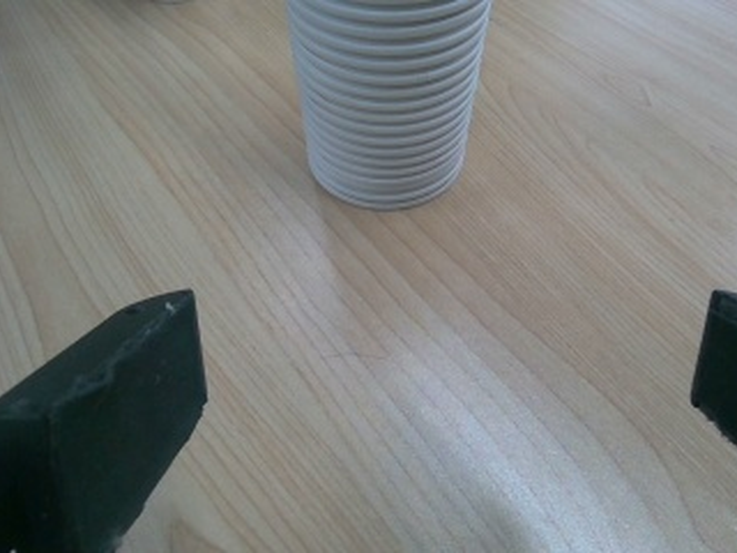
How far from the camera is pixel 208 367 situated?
182mm

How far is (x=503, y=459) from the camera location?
16.0cm

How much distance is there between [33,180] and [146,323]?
0.205 metres

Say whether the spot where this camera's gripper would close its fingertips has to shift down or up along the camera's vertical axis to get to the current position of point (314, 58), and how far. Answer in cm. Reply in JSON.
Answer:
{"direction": "up", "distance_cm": 8.1}

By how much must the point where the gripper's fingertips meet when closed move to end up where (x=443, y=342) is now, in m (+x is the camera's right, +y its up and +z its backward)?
(0.011, -0.018, -0.072)

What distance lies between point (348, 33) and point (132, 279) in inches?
4.93

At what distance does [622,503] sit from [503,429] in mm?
42

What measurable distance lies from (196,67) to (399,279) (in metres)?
0.176

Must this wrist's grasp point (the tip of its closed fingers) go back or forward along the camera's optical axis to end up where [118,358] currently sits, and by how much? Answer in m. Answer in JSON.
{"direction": "back", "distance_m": 0.044}

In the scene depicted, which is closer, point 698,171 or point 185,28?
point 698,171

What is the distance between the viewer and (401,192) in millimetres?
211

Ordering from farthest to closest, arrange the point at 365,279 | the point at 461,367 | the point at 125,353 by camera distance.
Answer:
the point at 365,279, the point at 461,367, the point at 125,353

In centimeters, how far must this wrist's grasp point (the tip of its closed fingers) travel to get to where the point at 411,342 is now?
7.5

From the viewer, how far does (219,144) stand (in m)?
0.245

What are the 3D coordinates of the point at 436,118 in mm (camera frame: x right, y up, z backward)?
(25, 59, -184)

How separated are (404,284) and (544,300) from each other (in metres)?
0.055

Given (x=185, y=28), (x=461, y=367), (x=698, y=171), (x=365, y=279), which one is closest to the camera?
(x=461, y=367)

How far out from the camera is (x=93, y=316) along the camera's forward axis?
0.194m

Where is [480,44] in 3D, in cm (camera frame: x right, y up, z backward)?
(4.0, 8.3, -17.6)

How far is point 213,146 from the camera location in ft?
0.801

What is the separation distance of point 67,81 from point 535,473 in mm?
294

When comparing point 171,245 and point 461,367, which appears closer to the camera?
point 461,367

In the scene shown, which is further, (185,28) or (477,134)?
(185,28)

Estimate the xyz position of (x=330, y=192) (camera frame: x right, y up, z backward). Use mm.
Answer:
(-16, 37, -224)

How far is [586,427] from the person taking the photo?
164 millimetres

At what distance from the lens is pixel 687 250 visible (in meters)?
0.203

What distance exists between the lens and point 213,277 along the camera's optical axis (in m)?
0.202
